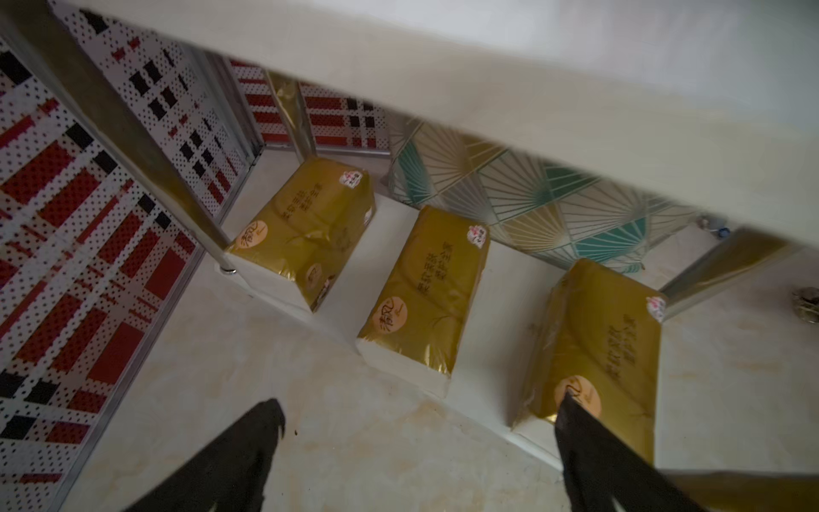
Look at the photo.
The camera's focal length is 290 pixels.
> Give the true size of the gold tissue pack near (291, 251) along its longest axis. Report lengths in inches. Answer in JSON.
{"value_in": 6.5}
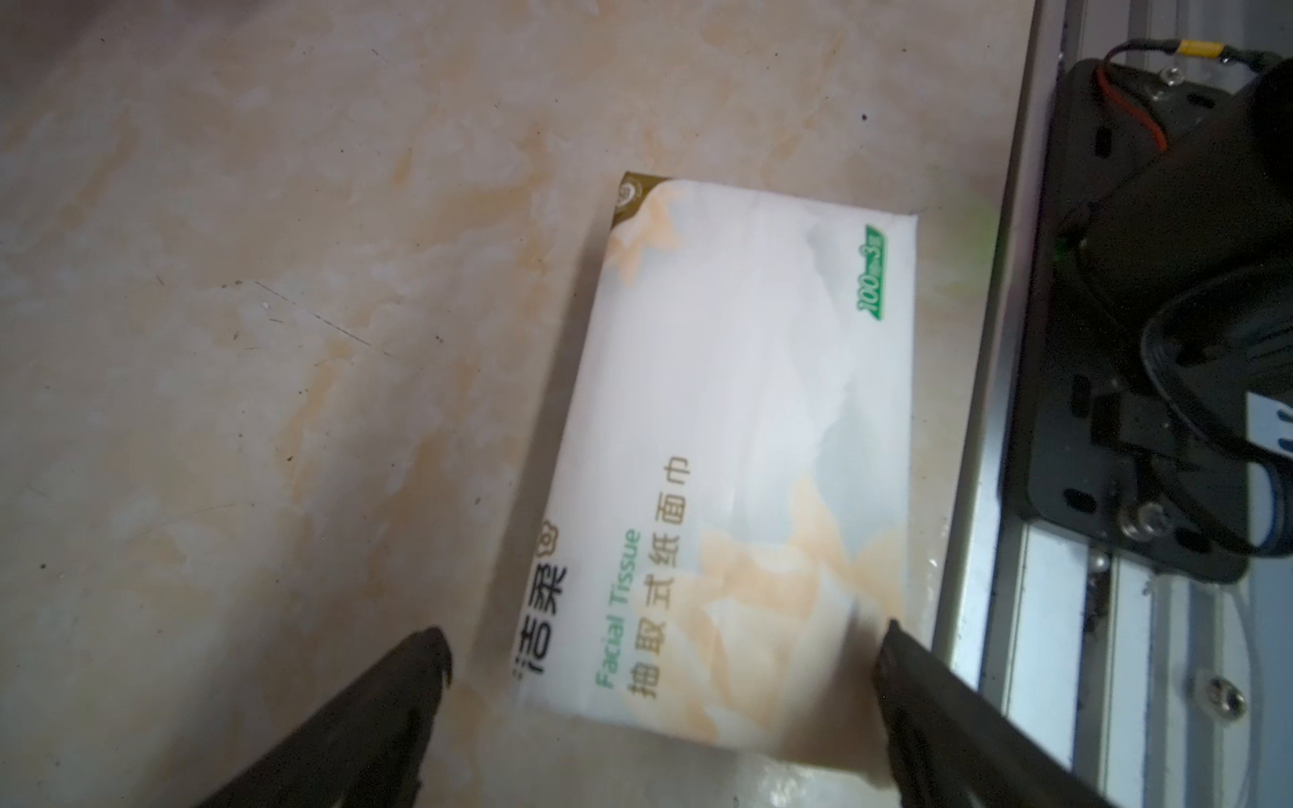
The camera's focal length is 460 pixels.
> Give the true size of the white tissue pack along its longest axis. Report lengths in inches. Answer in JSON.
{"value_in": 5.0}
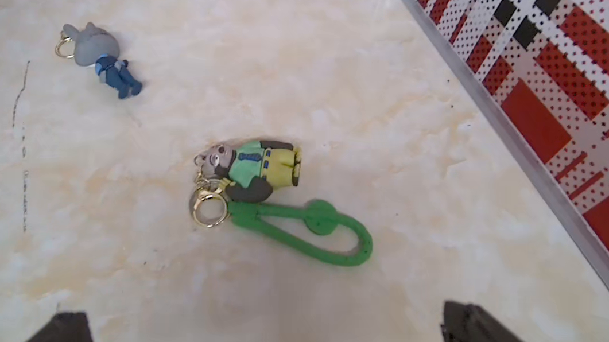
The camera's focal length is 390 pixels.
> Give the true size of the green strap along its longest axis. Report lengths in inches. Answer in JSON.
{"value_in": 3.0}
